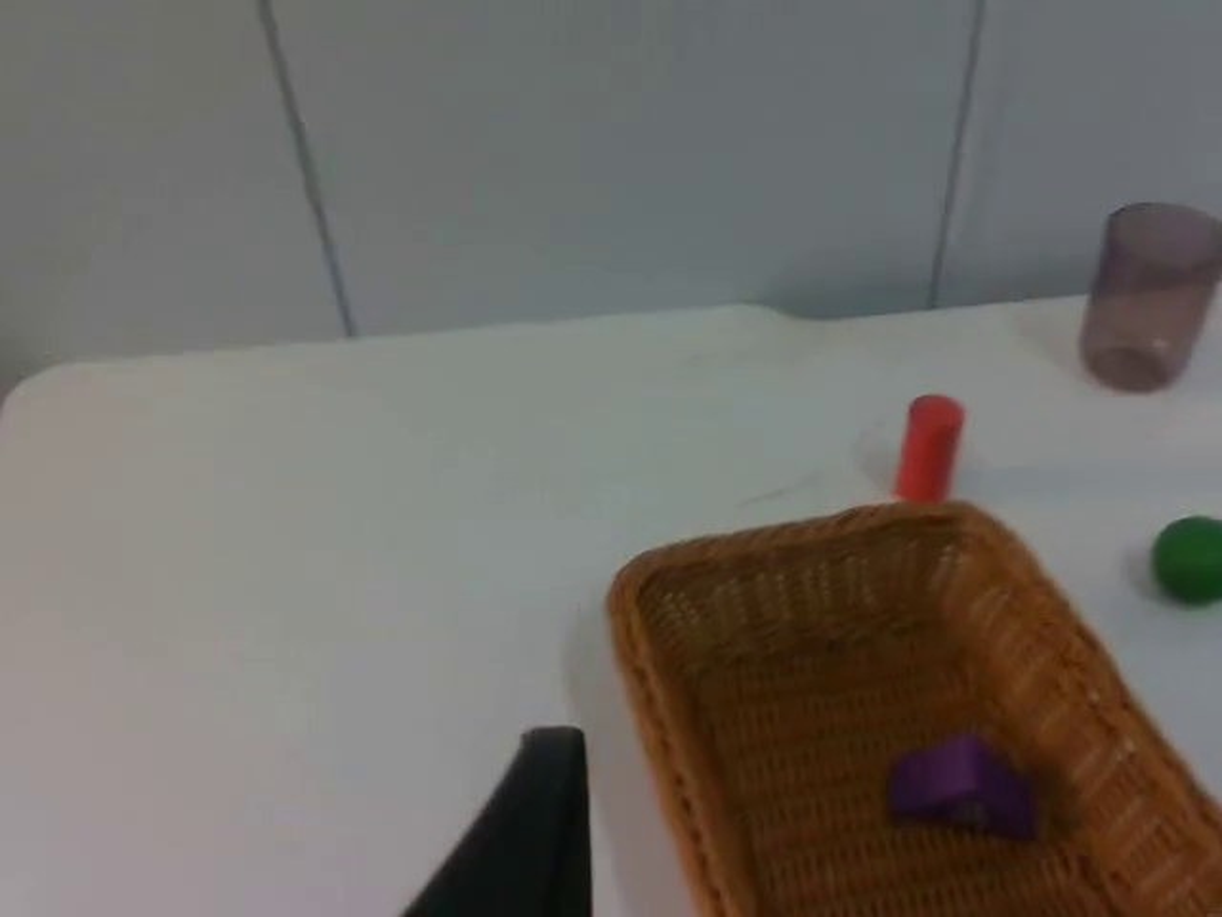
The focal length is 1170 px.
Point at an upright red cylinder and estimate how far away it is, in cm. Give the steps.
Pixel: (930, 446)
Opposite edges: (902, 444), (955, 454)
Size in pixels = √((955 - 902)² + (454 - 444)²) = 54 px
Physical size ≈ 2.8 cm
Depth = focal length × physical size / size in pixels = 1170 × 2.8 / 54 = 60.7 cm
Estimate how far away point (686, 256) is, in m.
0.803
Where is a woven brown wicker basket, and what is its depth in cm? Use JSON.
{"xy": [802, 547], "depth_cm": 56.4}
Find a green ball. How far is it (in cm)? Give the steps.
Pixel: (1188, 558)
Opposite edges: (1185, 518), (1185, 604)
Size in pixels = 604 - 518 = 86 px
Physical size ≈ 4.4 cm
Depth = focal length × physical size / size in pixels = 1170 × 4.4 / 86 = 59.9 cm
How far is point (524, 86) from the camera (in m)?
0.713
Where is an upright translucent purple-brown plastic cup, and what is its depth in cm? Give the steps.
Pixel: (1152, 298)
Opposite edges: (1130, 391), (1174, 205)
Size in pixels = √((1174 - 1130)² + (391 - 205)²) = 191 px
Physical size ≈ 11.3 cm
Depth = focal length × physical size / size in pixels = 1170 × 11.3 / 191 = 69.2 cm
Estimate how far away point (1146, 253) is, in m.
0.700
